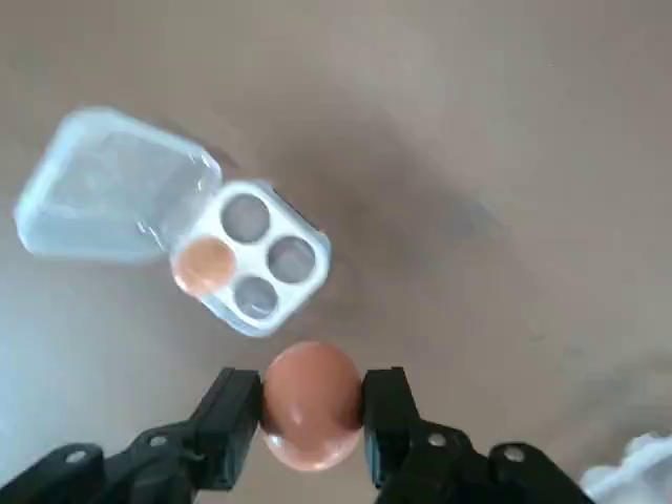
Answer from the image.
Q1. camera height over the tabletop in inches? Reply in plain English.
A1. The lens's height over the tabletop is 12.5 inches.

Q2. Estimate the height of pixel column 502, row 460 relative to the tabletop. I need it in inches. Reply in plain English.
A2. Measured up from the tabletop, pixel column 502, row 460 is at 9.6 inches.

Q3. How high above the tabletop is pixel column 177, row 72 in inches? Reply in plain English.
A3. Pixel column 177, row 72 is 0.0 inches above the tabletop.

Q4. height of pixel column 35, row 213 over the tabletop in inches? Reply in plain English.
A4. Measured up from the tabletop, pixel column 35, row 213 is at 4.5 inches.

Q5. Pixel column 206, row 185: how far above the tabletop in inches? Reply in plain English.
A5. Measured up from the tabletop, pixel column 206, row 185 is at 1.2 inches.

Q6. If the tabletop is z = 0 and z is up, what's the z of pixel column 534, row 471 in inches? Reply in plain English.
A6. Pixel column 534, row 471 is 9.7 inches above the tabletop.

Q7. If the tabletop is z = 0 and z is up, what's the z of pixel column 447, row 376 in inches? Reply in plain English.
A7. Relative to the tabletop, the height of pixel column 447, row 376 is 0.0 inches.

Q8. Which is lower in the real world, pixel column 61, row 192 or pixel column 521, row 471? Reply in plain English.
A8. The one that's lower is pixel column 61, row 192.

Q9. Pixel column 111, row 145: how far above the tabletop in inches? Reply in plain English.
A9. Measured up from the tabletop, pixel column 111, row 145 is at 3.7 inches.

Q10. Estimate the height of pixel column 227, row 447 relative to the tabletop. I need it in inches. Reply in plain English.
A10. Measured up from the tabletop, pixel column 227, row 447 is at 9.5 inches.

